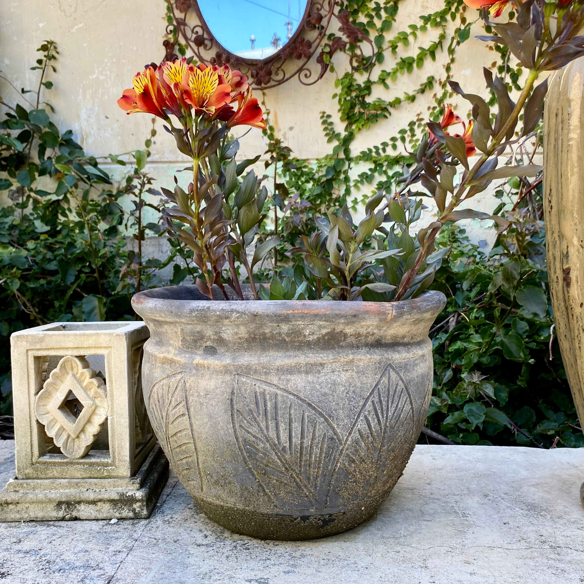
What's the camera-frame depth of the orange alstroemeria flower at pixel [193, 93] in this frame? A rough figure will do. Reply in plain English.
Maybe 85cm.

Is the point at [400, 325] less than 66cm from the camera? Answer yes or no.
No.

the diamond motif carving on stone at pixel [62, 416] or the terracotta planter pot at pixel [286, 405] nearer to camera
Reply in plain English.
It looks like the terracotta planter pot is nearer.

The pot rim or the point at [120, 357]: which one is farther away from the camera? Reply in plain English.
Farther: the point at [120, 357]

